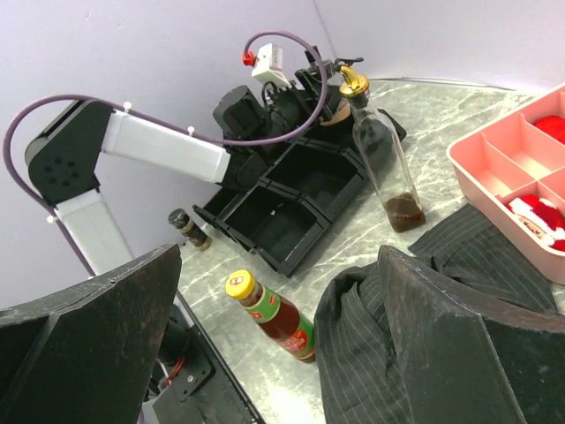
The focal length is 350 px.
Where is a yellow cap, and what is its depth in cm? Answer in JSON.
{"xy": [240, 284], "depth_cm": 38.8}
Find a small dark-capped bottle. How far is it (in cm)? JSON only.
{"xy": [179, 218], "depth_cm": 72.2}
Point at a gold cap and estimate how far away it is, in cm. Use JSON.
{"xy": [356, 84], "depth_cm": 40.1}
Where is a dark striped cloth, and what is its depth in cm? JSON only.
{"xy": [364, 392], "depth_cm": 39.4}
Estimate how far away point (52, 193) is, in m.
0.402
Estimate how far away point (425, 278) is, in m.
0.101
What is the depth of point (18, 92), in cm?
60.7
